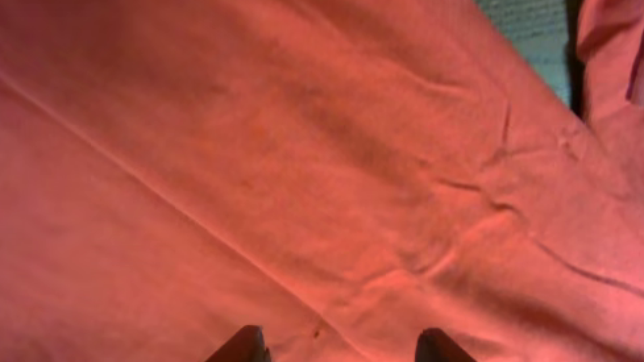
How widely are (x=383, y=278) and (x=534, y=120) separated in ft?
0.295

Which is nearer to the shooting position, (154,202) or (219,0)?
(219,0)

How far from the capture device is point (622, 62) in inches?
5.79

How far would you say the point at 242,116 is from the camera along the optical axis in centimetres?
16.0

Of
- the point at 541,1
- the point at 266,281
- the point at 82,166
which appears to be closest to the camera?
the point at 541,1

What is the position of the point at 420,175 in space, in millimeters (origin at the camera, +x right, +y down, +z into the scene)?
(40, -2, 169)

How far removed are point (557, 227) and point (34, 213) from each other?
0.716 feet

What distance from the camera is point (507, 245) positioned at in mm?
181

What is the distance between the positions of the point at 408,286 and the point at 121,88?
0.141 meters

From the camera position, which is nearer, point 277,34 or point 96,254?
point 277,34

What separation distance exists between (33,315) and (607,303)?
0.267 m

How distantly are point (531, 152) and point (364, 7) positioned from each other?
8.5cm

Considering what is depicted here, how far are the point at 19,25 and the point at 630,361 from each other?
30.3 cm

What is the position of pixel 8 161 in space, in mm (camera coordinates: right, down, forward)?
(-121, -8, 169)

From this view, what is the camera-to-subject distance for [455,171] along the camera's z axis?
168 millimetres

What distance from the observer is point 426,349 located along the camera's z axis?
9.1cm

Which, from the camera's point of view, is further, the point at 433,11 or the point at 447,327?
the point at 447,327

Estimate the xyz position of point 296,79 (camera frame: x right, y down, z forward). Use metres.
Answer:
(-0.009, -0.036, 0.155)

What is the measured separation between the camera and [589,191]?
17.1cm

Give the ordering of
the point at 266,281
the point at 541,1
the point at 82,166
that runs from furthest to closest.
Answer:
the point at 266,281 > the point at 82,166 > the point at 541,1

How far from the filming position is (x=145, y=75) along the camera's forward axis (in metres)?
0.155

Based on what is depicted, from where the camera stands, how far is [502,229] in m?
0.178

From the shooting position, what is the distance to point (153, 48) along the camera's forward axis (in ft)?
0.495
